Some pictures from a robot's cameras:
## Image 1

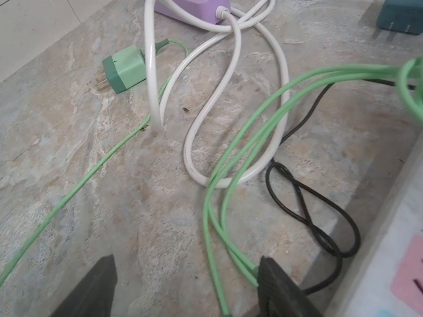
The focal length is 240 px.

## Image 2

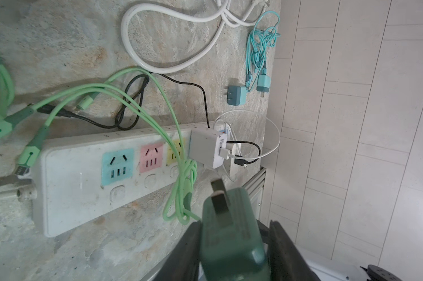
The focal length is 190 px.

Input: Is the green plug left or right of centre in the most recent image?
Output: left
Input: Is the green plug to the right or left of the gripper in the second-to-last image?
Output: left
